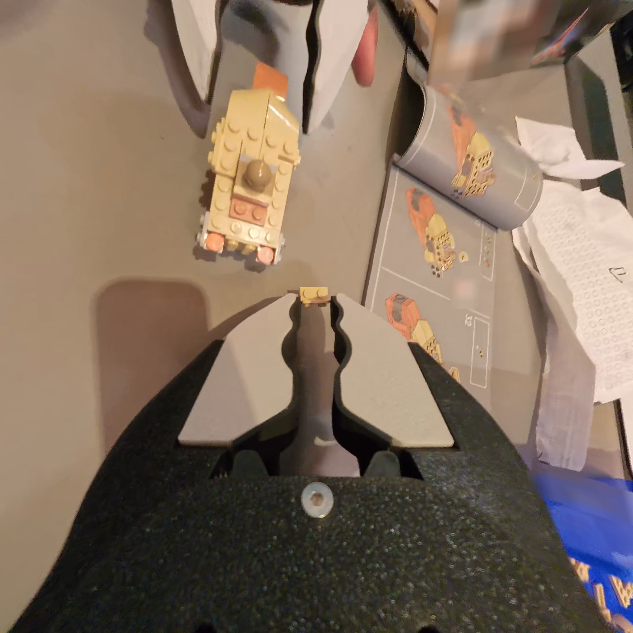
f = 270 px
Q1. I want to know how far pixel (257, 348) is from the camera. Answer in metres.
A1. 0.091 metres.

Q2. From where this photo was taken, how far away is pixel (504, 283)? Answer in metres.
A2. 0.249 metres.

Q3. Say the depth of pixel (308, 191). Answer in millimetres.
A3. 182 millimetres.

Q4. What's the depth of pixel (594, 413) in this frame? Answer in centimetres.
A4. 26.9 centimetres.

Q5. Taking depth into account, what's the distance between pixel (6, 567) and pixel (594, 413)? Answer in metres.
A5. 0.433 metres.

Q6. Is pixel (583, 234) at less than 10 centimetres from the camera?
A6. No.

